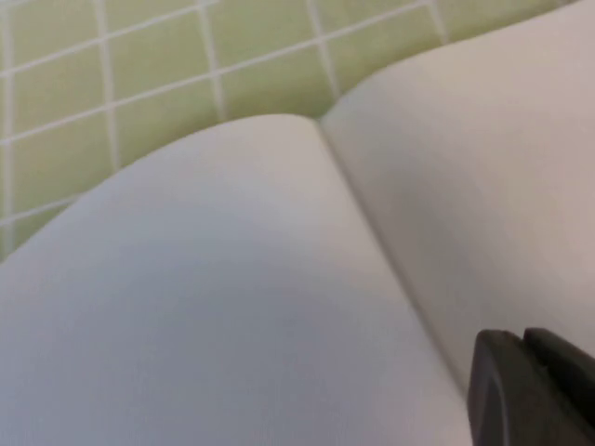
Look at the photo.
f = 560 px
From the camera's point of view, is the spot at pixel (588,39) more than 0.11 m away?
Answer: Yes
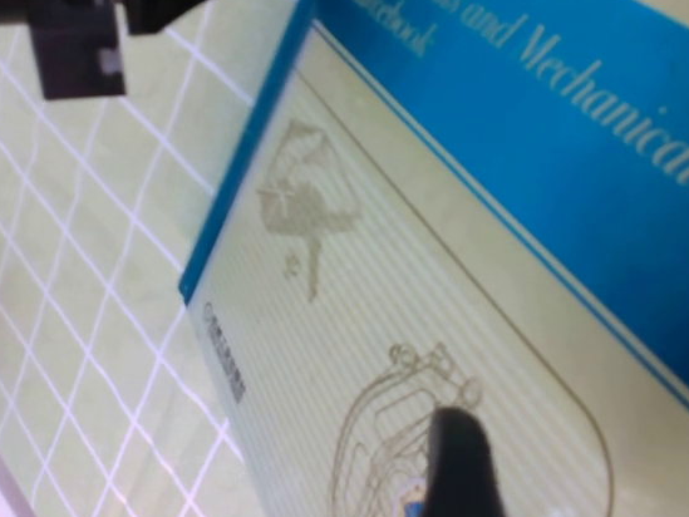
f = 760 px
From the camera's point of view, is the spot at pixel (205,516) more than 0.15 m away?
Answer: Yes
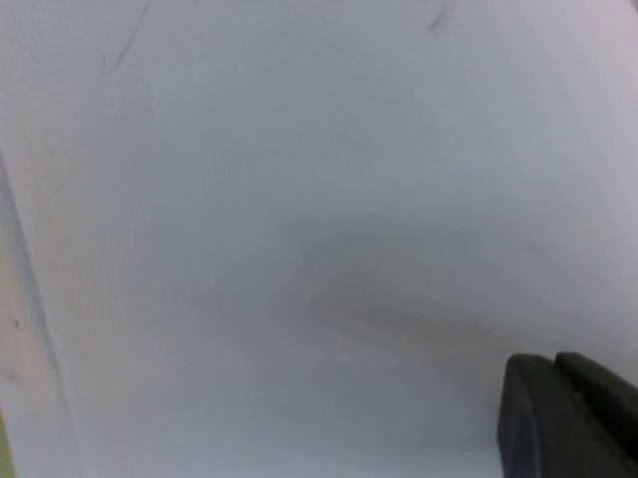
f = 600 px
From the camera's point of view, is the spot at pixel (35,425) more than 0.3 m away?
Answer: No
